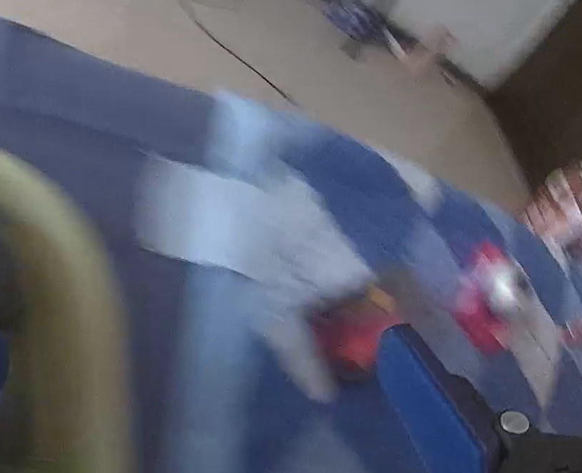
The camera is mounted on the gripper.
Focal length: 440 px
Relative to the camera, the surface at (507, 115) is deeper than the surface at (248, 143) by 71.2 inches.
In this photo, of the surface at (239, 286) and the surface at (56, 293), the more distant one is the surface at (239, 286).
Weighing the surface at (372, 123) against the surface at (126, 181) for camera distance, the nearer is the surface at (126, 181).
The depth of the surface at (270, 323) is 10.6 inches.
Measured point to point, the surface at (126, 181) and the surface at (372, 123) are 52.7 inches apart.
